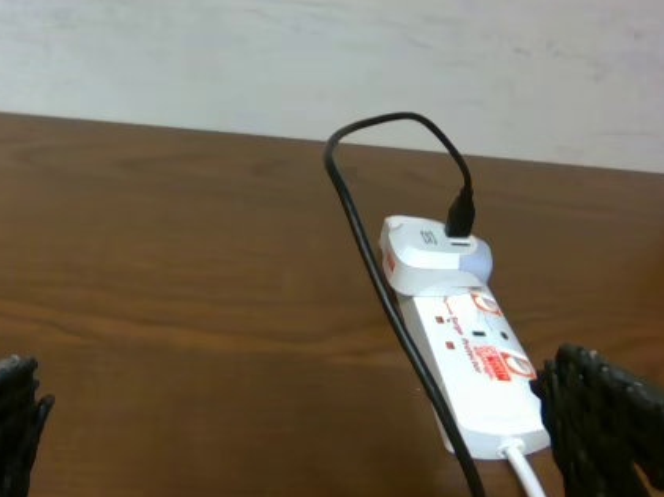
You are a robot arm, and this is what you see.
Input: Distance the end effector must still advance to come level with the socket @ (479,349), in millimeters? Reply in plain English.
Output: In the gripper's forward direction, the gap from the tips to the socket @ (479,349) measures 179 mm.
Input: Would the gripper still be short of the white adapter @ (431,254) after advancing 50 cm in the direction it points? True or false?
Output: False.
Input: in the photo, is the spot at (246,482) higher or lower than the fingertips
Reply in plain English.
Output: In the photo, the spot at (246,482) appears lower than the fingertips.
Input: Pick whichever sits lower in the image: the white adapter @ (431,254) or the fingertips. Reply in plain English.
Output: In the image, the fingertips appear lower than the white adapter @ (431,254).
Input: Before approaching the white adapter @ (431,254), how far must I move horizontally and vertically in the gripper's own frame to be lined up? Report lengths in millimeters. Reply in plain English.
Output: Aligning the claw with the white adapter @ (431,254) in the tool frame takes 103 mm right and 96 mm down.
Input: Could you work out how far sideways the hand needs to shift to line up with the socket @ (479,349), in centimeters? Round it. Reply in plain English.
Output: The lateral move that lines the hand up with the socket @ (479,349) is 12 cm right.
